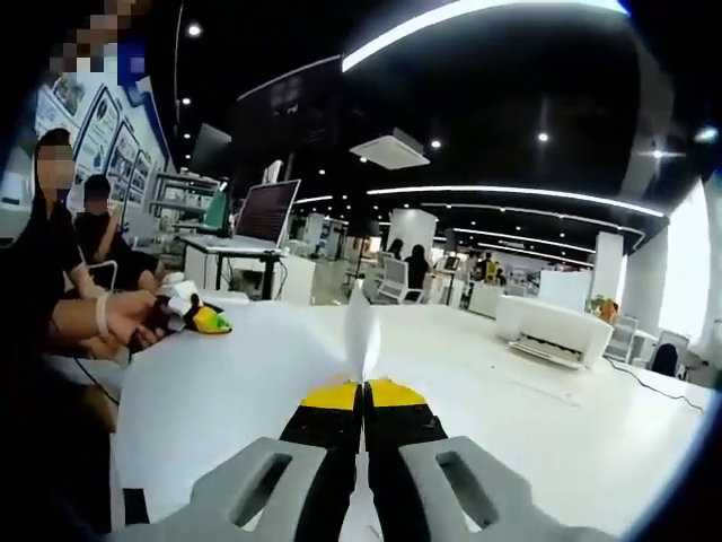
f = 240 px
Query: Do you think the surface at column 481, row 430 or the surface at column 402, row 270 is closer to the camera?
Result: The surface at column 481, row 430.
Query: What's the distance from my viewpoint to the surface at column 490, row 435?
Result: Approx. 22.1 cm.
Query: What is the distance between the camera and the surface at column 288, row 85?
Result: Approx. 65.4 cm.
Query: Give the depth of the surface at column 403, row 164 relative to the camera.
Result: Approx. 357.2 cm.
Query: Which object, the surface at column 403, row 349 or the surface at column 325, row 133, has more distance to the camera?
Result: The surface at column 325, row 133.
